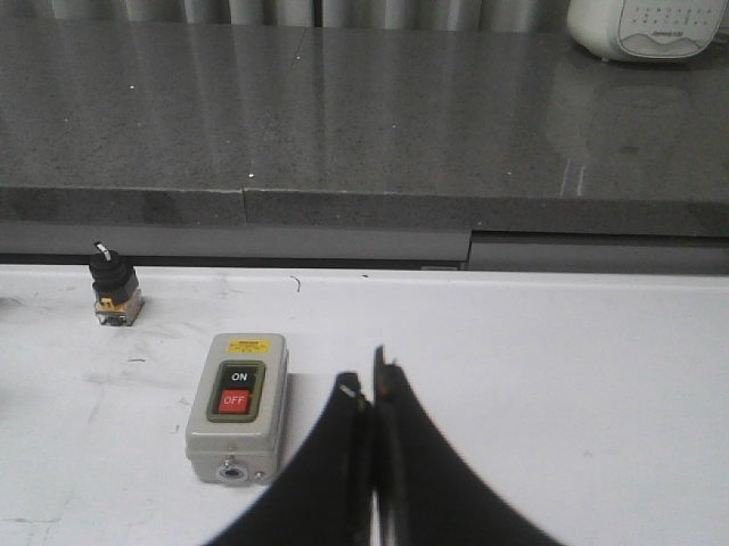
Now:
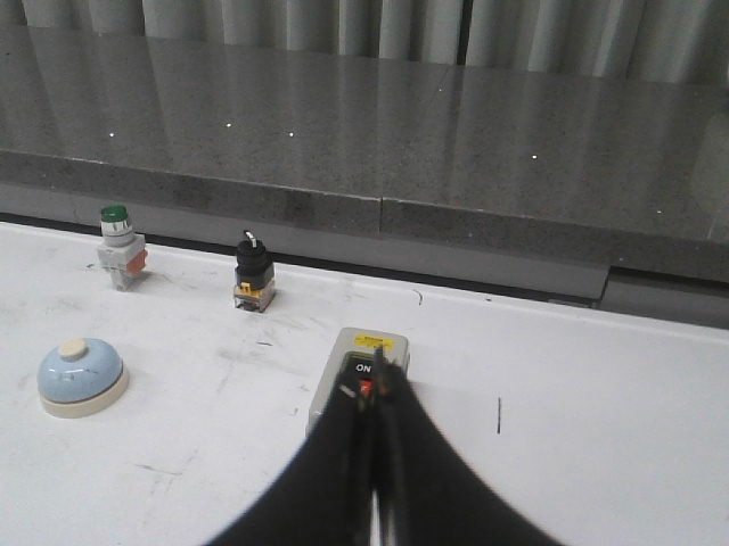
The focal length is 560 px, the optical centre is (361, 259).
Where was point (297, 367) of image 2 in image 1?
[175, 380]
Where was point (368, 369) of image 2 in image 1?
[244, 377]
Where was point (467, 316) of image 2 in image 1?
[345, 296]
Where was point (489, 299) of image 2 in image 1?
[365, 275]
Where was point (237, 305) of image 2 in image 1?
[102, 322]
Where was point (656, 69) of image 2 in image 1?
[505, 19]
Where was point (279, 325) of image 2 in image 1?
[151, 337]
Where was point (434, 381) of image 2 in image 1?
[317, 370]
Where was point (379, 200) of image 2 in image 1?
[241, 192]
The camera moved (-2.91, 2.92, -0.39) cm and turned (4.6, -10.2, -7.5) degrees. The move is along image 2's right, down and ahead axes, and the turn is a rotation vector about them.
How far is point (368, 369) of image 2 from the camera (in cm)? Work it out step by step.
Same point in image 1: (244, 377)
Lens distortion: small
Corrected for the turn = (244, 377) rotated by (-4.6, 10.2, 7.5) degrees = (327, 412)
Parallax in y = 412 − 369 = 43 px
Pixels from centre = 412 − 259 = 153 px
Depth = (focal length × move down − pixels from centre × move ahead) ÷ parallax = (560 × 2.92 − 153 × (-0.39)) ÷ 43 = (1635.2 − (-59.67)) ÷ 43 = 1694.87 ÷ 43 = 39.4 cm
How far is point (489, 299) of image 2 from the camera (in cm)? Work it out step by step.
Same point in image 1: (365, 275)
Lens distortion: small
Corrected for the turn = (365, 275) rotated by (-4.6, 10.2, 7.5) degrees = (461, 328)
Parallax in y = 328 − 299 = 29 px
Pixels from centre = 328 − 259 = 69 px
Depth = (focal length × move down − pixels from centre × move ahead) ÷ parallax = (560 × 2.92 − 69 × (-0.39)) ÷ 29 = (1635.2 − (-26.91)) ÷ 29 = 1662.11 ÷ 29 = 57.3 cm
